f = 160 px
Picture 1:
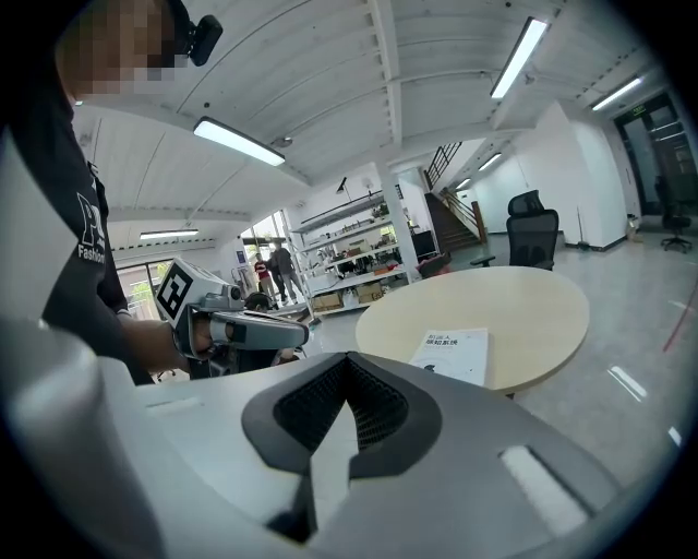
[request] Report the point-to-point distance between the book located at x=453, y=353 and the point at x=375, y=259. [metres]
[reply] 4.8 m
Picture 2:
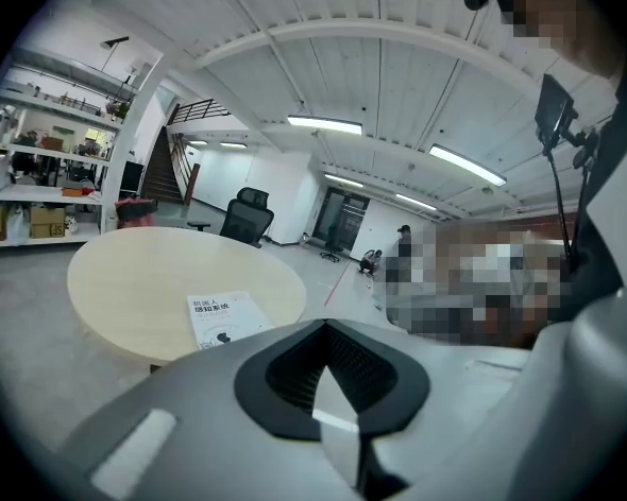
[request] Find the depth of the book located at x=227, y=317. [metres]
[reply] 0.4 m
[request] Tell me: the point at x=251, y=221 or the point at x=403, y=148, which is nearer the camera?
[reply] the point at x=251, y=221
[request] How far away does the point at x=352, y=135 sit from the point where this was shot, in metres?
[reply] 2.6 m
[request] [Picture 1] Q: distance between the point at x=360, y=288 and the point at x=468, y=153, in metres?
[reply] 4.7 m
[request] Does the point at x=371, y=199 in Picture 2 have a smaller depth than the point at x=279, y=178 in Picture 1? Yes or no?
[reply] no
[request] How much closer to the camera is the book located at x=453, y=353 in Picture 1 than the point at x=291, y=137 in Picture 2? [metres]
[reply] 3.1 m
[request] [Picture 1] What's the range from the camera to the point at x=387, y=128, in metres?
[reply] 2.2 m
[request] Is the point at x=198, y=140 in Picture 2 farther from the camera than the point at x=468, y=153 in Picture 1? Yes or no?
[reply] yes
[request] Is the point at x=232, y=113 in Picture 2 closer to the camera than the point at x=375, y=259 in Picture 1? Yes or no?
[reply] yes
